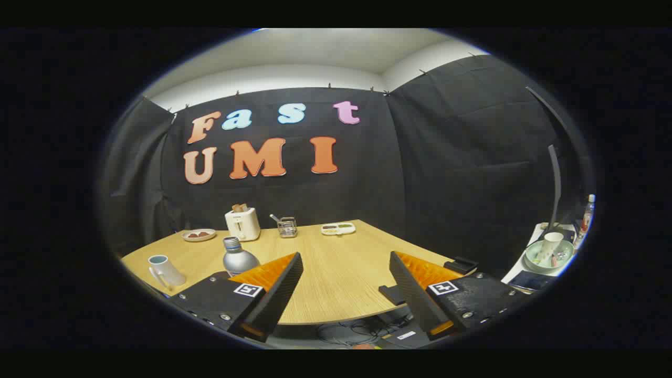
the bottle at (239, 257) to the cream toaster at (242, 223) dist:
20.3 in
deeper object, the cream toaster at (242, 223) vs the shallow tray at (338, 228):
The shallow tray
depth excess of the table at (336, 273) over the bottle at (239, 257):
7.2 in
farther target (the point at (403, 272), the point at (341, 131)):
The point at (341, 131)
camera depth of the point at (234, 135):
36.3 in
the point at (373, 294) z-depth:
11.8 in
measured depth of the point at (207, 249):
20.9 in
